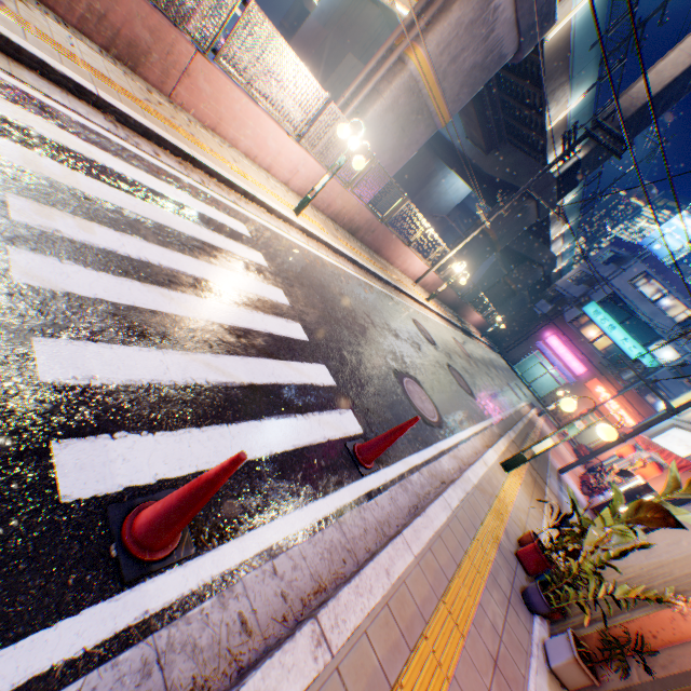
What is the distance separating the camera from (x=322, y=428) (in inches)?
149

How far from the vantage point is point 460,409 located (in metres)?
8.88

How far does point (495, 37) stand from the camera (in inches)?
422

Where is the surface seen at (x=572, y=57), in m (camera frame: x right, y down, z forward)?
(9.25, -11.71, 14.06)

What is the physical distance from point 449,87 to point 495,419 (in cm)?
1106

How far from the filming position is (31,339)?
2104 mm

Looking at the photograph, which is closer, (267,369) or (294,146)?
(267,369)

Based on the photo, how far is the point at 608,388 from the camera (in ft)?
108

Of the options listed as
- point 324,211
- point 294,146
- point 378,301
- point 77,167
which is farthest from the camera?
point 324,211

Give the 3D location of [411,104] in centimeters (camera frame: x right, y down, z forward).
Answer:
(216, -784, 1123)

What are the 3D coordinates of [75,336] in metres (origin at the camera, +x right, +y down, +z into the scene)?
(-1.82, -0.06, 2.33)

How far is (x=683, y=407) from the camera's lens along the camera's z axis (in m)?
11.3

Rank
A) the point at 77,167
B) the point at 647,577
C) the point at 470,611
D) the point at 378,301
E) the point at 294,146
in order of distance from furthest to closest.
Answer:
the point at 378,301 > the point at 294,146 > the point at 647,577 > the point at 77,167 > the point at 470,611

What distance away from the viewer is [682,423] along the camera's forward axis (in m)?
18.8

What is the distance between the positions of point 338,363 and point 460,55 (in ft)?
37.0

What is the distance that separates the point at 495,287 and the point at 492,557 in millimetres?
33919

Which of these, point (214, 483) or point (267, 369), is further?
point (267, 369)

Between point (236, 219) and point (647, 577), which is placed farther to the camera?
point (236, 219)

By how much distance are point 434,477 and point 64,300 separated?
188 inches

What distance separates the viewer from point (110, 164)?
4.04 metres

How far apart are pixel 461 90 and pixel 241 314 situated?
12.4 m

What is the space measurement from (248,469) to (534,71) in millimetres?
19768

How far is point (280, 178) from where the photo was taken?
9.09 meters
